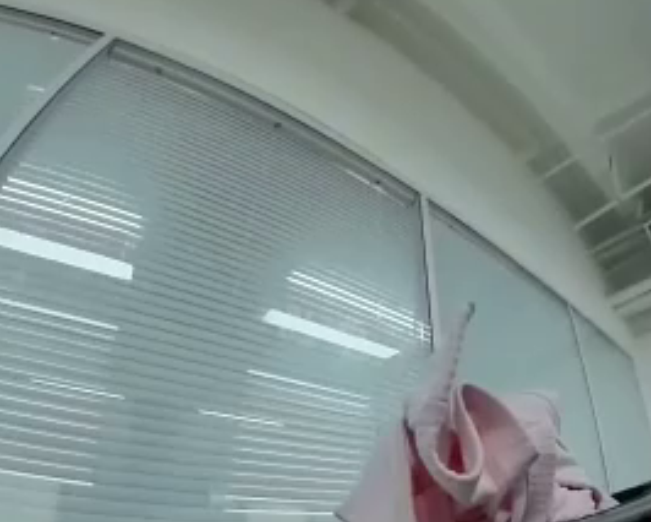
Roughly how far is the spot at pixel column 299, row 444 from the spot at pixel column 385, row 131 in the actual scene? Use cm.
about 122.7 centimetres
the camera and the spot at pixel column 593, row 246 less than 200 centimetres apart? Yes or no?
no
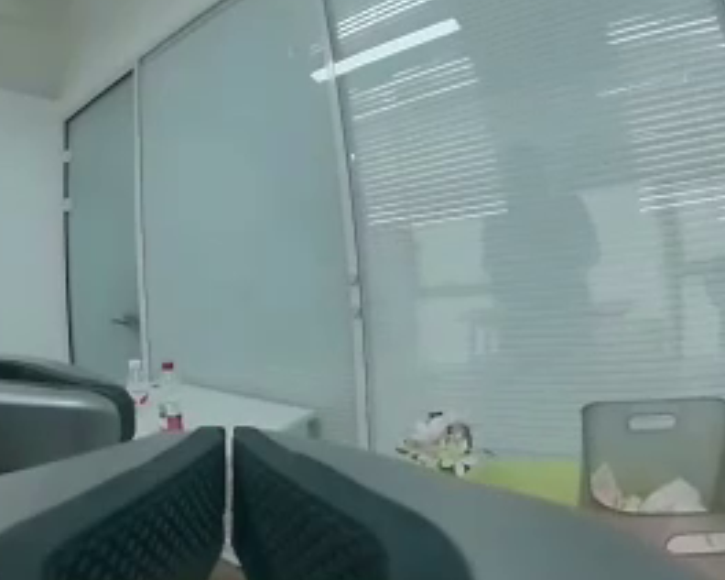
Roughly how far is the spot at pixel column 361, row 281 from the spot at pixel column 506, row 284 in the actual scene? Use cm.
about 40.9 centimetres
the camera and the spot at pixel column 248, row 416 less than 55 centimetres apart? Yes or no?
no
